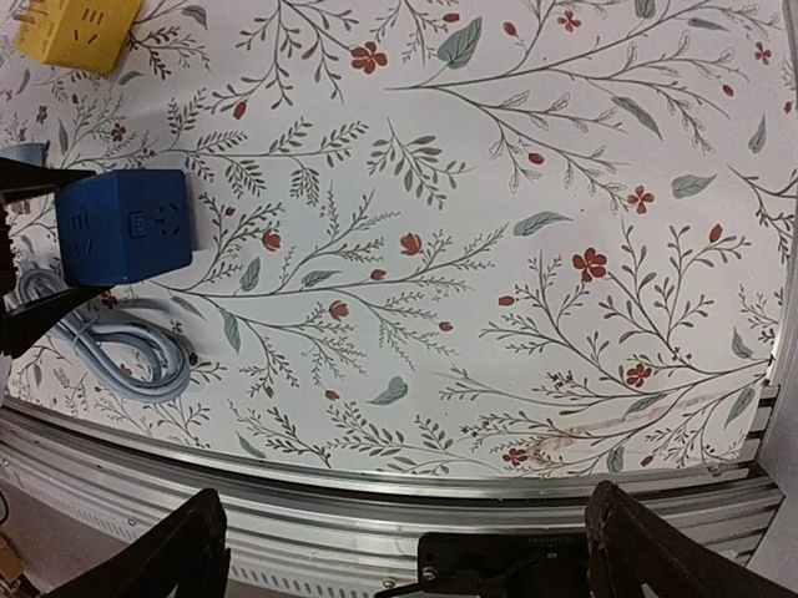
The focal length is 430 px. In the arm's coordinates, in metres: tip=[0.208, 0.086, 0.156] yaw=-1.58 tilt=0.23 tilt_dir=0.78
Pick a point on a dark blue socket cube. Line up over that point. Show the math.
Dark blue socket cube: at (122, 218)
Where the gripper would land: (446, 319)
Offset right in the picture ≈ -0.153 m
Offset up in the picture ≈ 0.069 m
Picture right, in the arm's axes = (cos(yaw), sin(yaw)) = (cos(-1.58), sin(-1.58)) = (-0.009, -1.000)
Picture up, in the arm's axes = (-sin(yaw), cos(yaw)) = (1.000, -0.009)
Move = offset right * picture right + offset up * picture up = -0.153 * (-0.009, -1.000) + 0.069 * (1.000, -0.009) = (0.070, 0.152) m
Target = tip + move = (0.208, 0.086) + (0.070, 0.152) = (0.278, 0.238) m
Length of the move = sqrt(0.070^2 + 0.152^2) = 0.167 m
Already lined up (within 0.02 m)? 0.167 >= 0.02, so no
